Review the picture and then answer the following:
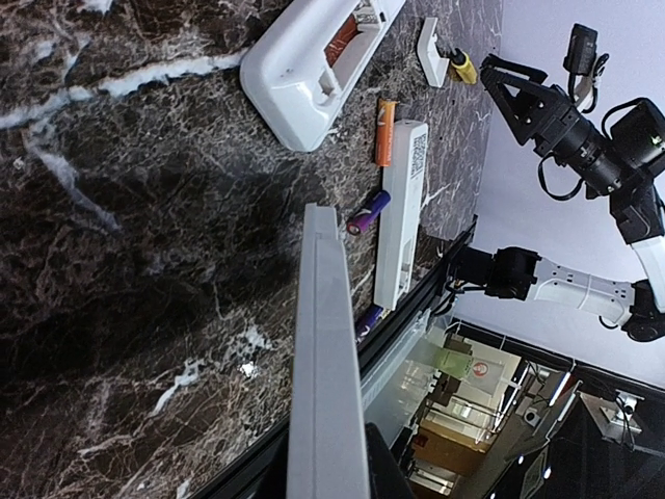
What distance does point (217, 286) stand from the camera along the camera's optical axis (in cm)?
13.6

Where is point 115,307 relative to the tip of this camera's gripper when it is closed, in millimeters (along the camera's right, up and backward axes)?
(-67, 36, -5)

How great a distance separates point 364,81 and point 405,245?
136 millimetres

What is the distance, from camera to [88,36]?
0.07 meters

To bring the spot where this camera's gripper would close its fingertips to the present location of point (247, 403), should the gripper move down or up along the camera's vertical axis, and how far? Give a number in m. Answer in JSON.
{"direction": "down", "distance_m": 0.028}

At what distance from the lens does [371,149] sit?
215 mm

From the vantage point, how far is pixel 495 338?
81.9 cm

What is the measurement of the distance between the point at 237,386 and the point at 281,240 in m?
0.08

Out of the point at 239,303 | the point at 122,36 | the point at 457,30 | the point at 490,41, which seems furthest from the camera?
the point at 490,41

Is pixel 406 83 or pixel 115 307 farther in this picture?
pixel 406 83

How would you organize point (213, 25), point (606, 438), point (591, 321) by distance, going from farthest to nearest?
1. point (591, 321)
2. point (606, 438)
3. point (213, 25)

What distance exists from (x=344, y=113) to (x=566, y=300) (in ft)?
1.75

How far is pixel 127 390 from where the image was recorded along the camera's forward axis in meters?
0.11

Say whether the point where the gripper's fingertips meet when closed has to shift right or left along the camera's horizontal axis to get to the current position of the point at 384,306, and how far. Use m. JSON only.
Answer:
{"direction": "right", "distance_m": 0.048}

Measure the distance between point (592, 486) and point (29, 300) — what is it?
571.5 cm

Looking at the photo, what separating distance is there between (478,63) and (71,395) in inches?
21.80

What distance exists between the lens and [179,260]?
0.381 feet

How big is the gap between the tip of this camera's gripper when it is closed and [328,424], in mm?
36

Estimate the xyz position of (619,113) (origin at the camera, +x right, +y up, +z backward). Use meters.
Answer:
(0.629, 0.291, -0.534)

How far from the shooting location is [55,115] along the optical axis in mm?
66

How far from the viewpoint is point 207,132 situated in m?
0.11

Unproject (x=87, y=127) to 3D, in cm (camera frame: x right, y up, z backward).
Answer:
(-6.1, 3.2, -7.5)

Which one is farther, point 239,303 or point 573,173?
point 573,173

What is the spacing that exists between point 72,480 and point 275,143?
0.16 m

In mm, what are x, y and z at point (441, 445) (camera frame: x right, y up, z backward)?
(2079, -3438, -5437)

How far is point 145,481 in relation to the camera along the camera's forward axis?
0.12 meters

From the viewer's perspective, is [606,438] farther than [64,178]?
Yes
